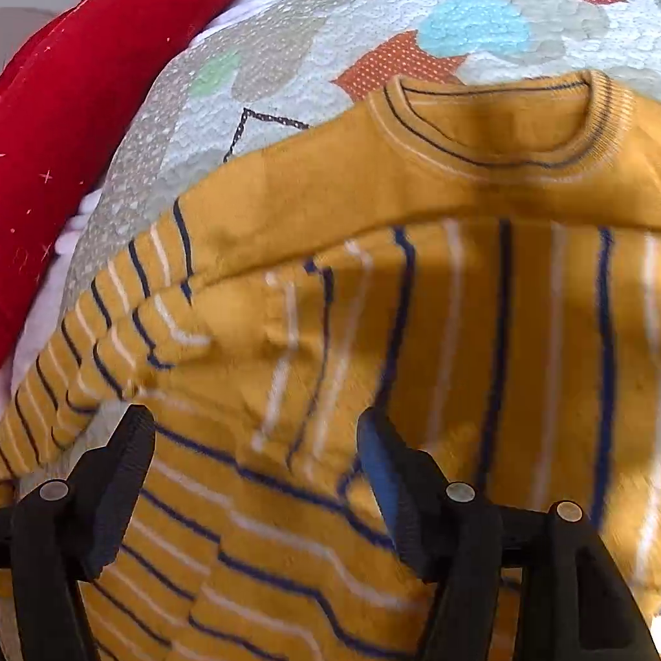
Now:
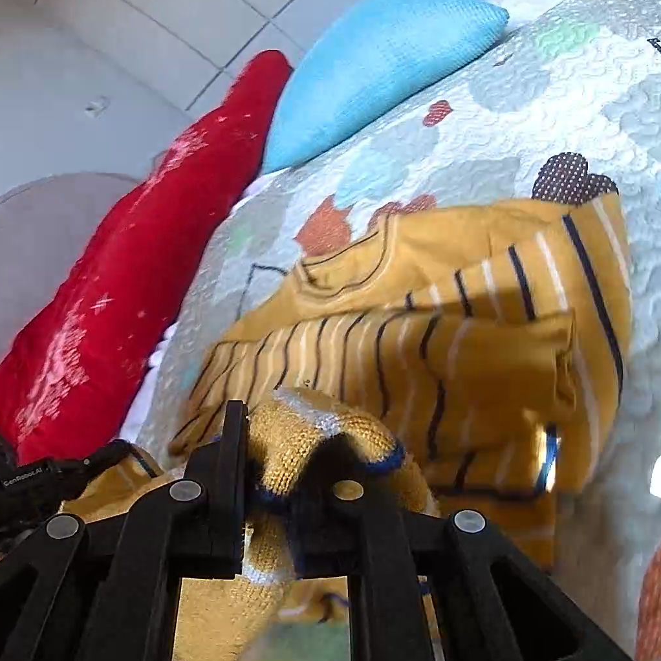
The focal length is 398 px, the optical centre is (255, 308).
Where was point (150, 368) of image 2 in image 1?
[56, 258]
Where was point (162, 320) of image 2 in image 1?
[76, 186]
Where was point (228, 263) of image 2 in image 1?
[194, 105]
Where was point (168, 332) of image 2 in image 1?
[85, 203]
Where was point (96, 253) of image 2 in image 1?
out of view
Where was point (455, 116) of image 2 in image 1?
[630, 10]
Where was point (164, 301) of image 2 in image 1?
[82, 159]
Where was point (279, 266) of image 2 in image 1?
[303, 118]
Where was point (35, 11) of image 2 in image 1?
out of view
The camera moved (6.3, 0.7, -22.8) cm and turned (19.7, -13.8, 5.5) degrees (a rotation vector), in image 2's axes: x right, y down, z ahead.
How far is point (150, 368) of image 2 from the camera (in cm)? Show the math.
In image 1: (56, 258)
Lens distortion: too large to triangulate
Depth ≈ 69.7 cm
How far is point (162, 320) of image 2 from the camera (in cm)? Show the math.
In image 1: (76, 186)
Lens distortion: too large to triangulate
Depth ≈ 70.9 cm
